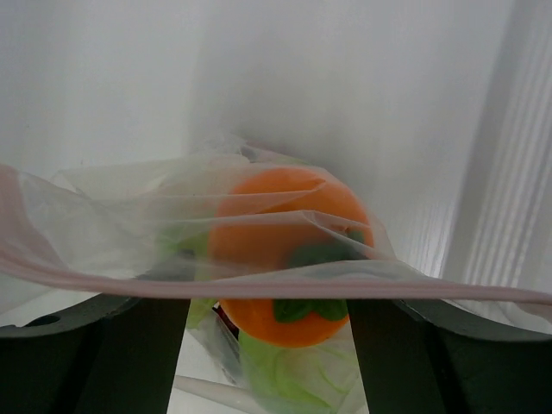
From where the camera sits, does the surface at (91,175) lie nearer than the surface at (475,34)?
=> No.
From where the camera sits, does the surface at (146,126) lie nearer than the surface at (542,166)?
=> No.
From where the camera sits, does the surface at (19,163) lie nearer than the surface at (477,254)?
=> No.
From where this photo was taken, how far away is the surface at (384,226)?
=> 29.0 centimetres.
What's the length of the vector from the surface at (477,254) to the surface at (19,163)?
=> 48.7 centimetres.
